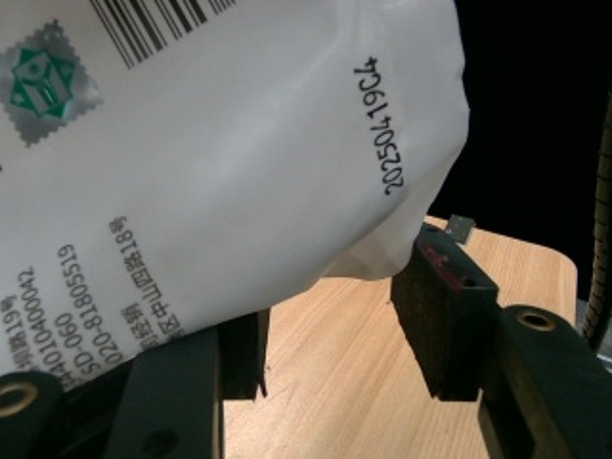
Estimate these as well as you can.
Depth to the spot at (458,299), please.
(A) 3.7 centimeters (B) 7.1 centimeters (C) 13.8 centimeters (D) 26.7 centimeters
(B) 7.1 centimeters
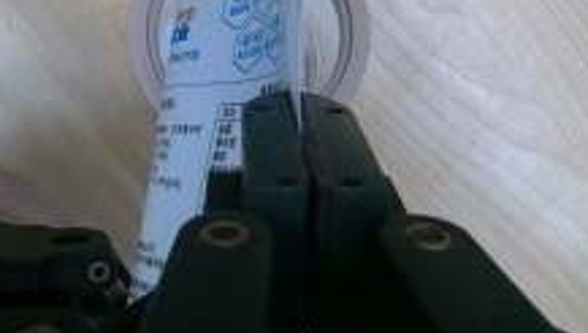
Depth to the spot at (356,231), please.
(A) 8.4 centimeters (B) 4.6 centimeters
(A) 8.4 centimeters
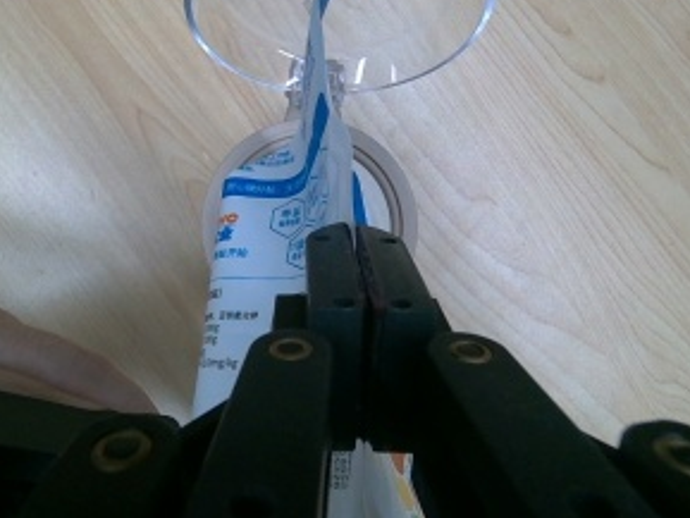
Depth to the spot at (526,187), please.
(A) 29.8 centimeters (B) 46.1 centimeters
(A) 29.8 centimeters
